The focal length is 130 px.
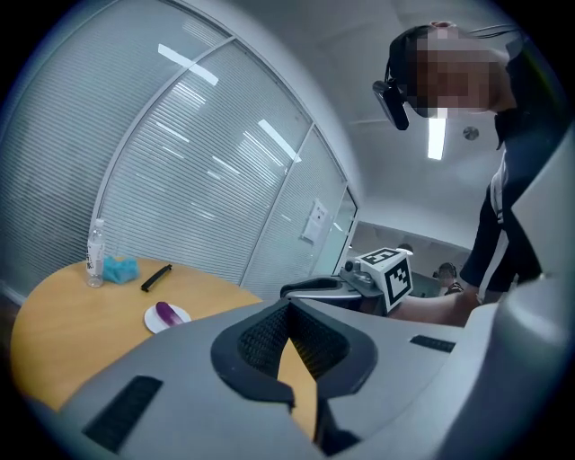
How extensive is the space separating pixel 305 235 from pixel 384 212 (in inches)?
78.90

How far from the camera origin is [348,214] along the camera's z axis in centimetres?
249.7

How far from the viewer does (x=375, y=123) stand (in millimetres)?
1617

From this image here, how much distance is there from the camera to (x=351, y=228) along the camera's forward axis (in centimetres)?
273.7

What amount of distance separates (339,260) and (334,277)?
106.74 inches

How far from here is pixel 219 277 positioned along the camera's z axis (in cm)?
97.0

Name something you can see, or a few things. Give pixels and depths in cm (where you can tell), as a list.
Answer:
- small white plate (183,315): 37.1 cm
- crumpled blue cloth (119,269)
- slim black bar (156,278)
- clear plastic bottle (95,255)

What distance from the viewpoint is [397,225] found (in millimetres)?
2215

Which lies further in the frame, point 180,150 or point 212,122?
point 212,122

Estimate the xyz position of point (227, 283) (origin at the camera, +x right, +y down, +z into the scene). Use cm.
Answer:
(-40.1, 35.3, 82.7)

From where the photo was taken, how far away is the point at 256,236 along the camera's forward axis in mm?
1138

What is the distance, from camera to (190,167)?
2.220 ft

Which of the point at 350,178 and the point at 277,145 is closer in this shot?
the point at 277,145

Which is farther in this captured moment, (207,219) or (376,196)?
(376,196)

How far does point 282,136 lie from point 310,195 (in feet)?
2.263

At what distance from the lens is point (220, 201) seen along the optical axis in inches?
34.11

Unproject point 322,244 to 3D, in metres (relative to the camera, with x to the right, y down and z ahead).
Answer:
(0.497, 0.212, 1.948)

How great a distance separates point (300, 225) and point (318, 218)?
0.349m
